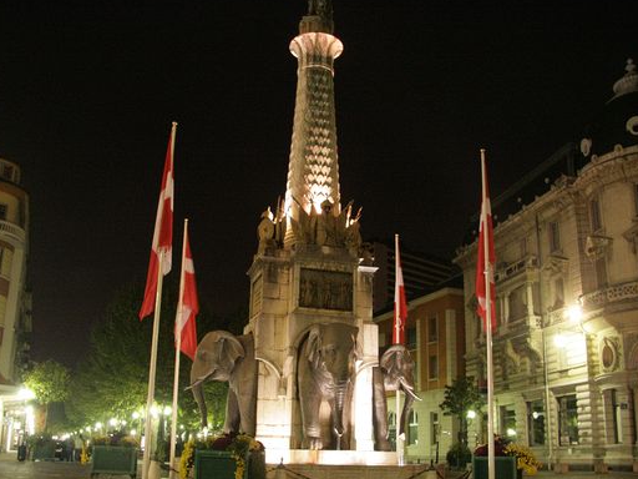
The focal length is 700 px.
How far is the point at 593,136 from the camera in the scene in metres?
45.6

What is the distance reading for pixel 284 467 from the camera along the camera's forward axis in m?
15.0

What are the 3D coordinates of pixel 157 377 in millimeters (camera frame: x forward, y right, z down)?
(41407, -9636, 8221)

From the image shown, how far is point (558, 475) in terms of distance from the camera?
107 ft

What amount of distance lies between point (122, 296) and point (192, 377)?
2882cm

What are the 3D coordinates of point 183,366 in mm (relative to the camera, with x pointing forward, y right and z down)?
(43333, -8443, 7897)

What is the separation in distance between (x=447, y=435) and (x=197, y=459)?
45595 mm

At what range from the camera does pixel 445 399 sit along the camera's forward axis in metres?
52.4

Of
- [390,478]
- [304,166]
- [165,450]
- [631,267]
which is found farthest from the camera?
[631,267]

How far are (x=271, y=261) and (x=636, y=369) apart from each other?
28488 mm

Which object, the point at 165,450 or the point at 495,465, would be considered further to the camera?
the point at 165,450

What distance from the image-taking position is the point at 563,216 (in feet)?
156

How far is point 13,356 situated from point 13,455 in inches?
303

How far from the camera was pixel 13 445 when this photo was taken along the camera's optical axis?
7150 centimetres

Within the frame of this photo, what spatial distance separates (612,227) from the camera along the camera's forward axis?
42675 mm

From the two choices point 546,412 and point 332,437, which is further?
point 546,412

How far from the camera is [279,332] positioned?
18.4 m

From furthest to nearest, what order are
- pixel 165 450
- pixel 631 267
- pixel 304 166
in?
1. pixel 631 267
2. pixel 165 450
3. pixel 304 166

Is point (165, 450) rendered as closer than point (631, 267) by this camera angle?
Yes

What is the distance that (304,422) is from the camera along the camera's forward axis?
17.2 metres

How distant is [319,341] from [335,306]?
181cm

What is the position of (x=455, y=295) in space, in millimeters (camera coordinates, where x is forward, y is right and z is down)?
(60120, 11740, 4782)

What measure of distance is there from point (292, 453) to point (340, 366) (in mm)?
2445
